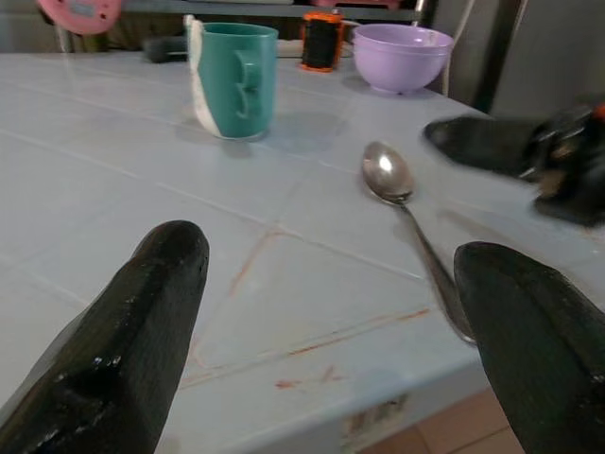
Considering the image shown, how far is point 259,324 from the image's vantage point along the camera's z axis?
0.183 metres

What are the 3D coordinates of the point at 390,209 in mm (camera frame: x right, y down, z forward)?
(62, -11, 281)

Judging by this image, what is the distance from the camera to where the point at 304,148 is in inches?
14.31

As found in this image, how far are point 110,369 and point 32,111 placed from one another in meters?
0.459

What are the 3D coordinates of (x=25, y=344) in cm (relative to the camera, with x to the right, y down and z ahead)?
(-12.0, 5.1, 16.2)

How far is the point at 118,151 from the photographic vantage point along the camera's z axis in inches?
12.99

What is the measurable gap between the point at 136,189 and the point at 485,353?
259 millimetres

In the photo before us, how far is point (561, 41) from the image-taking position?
76.0 centimetres

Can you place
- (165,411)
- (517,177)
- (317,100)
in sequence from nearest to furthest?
(165,411), (517,177), (317,100)

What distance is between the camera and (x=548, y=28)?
2.502 ft

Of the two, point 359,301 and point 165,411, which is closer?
point 165,411

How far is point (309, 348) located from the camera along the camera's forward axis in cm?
17.4

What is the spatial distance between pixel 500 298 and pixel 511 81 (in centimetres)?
89.4

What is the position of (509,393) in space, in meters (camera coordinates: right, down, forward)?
(0.040, 0.034, 0.076)

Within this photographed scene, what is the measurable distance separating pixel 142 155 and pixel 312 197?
0.156 metres

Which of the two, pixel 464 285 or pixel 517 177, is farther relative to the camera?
pixel 517 177

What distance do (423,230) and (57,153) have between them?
302mm

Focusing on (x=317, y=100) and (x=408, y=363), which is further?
(x=317, y=100)

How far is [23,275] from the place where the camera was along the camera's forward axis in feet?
0.644

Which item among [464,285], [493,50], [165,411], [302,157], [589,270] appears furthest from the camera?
[493,50]

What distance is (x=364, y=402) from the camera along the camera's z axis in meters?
0.156

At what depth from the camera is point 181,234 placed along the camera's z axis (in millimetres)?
90

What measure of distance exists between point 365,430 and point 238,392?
59 mm
